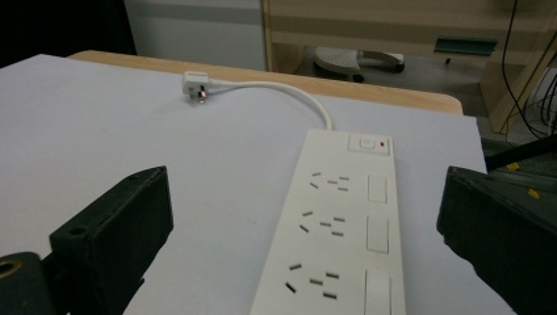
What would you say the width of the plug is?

1.3 in

